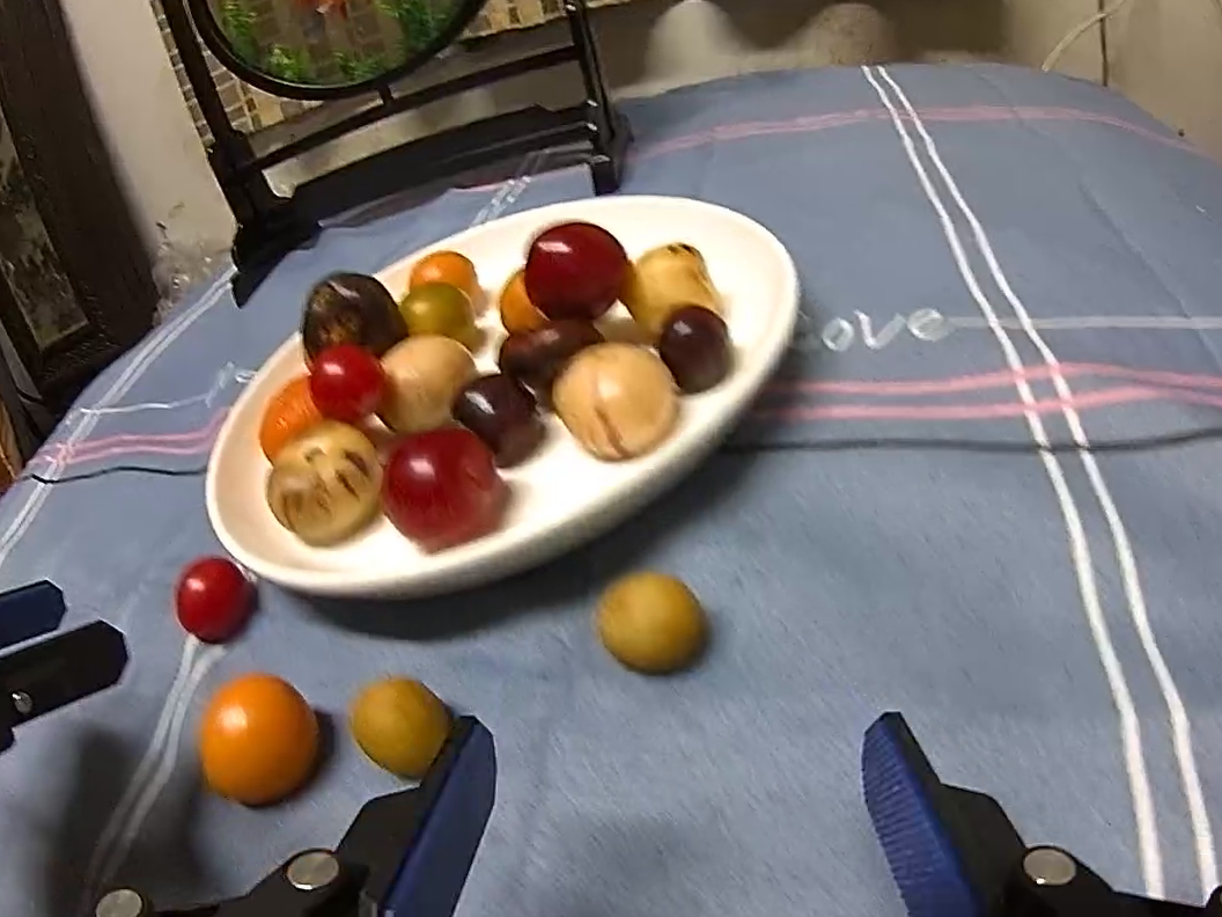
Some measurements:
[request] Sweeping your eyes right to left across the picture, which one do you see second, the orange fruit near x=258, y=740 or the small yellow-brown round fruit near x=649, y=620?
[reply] the orange fruit
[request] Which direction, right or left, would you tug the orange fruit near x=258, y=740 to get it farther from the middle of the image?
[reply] left
